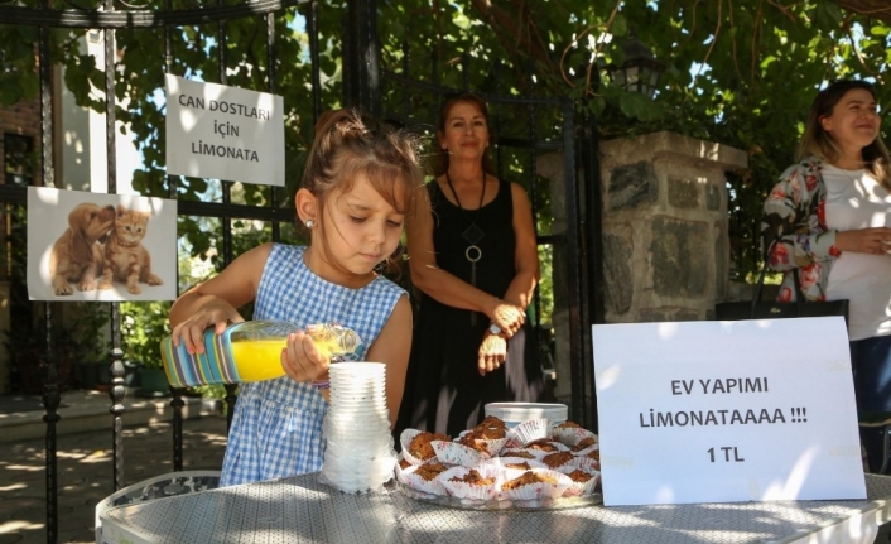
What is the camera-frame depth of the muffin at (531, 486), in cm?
106.2
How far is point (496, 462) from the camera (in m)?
1.146
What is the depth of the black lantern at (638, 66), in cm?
388.7
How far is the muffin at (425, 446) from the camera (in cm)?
123.4
